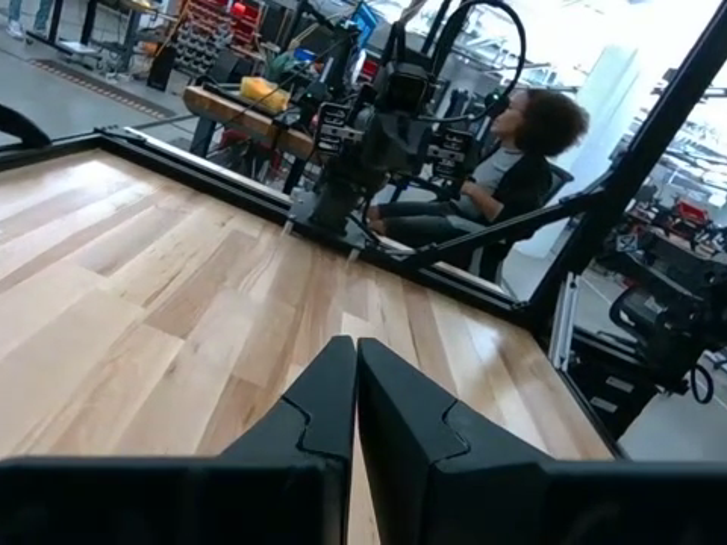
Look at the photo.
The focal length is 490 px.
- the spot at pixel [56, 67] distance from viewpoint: 420.8 cm
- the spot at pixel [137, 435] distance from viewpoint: 27.1 cm
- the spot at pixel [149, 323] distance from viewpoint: 36.6 cm
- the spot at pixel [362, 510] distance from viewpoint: 30.0 cm
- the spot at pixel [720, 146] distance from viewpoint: 387.4 cm
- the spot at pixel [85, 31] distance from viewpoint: 435.5 cm
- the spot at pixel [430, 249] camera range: 75.1 cm
